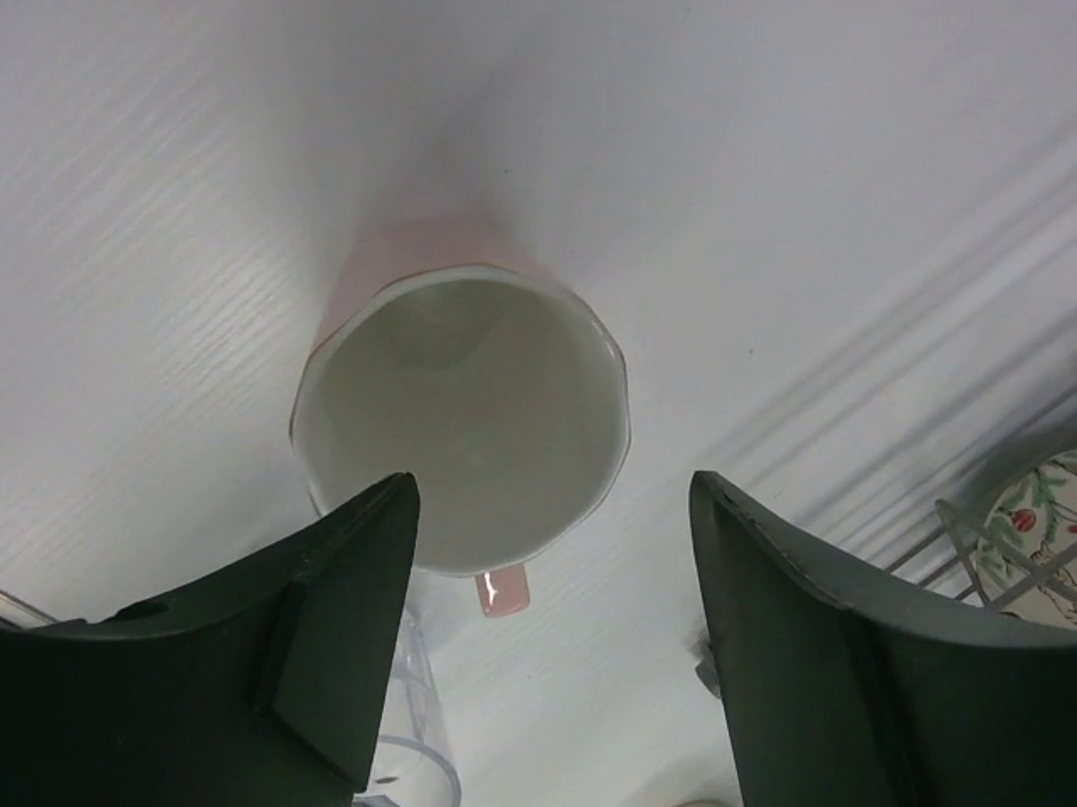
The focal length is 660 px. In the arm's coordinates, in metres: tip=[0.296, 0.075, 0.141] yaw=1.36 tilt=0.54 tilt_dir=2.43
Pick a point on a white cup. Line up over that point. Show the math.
White cup: pixel (461, 370)
Where the gripper would land: (468, 337)
Error right in the picture ≈ -0.003 m
Error up in the picture ≈ -0.013 m
Picture right, in the arm's axes = (cos(yaw), sin(yaw)) = (cos(1.36), sin(1.36)) = (0.209, 0.978)
Picture up, in the arm's axes = (-sin(yaw), cos(yaw)) = (-0.978, 0.209)
Move = error right × picture right + error up × picture up = -0.003 × (0.209, 0.978) + (-0.013) × (-0.978, 0.209) = (0.012, -0.006) m
Goal = tip + move = (0.296, 0.075) + (0.012, -0.006) = (0.308, 0.069) m
Length of the move = √(0.012² + (-0.006)²) = 0.013 m
Lined up to begin with (within 0.02 m)? 0.013 < 0.02, so yes
